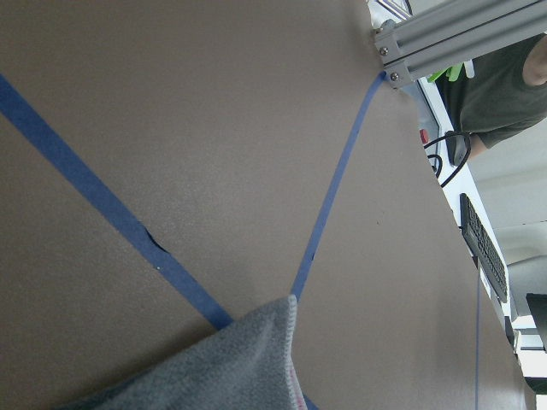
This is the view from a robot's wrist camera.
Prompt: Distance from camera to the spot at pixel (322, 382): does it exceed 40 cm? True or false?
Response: false

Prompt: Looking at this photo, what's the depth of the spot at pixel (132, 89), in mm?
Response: It's 182 mm away.

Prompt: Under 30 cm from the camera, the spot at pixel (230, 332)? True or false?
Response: true

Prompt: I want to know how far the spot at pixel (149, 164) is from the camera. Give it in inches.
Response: Depth: 7.1 in.

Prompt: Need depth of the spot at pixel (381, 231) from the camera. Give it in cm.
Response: Looks like 37.5 cm.

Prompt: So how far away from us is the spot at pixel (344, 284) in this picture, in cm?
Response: Maybe 30.1 cm.

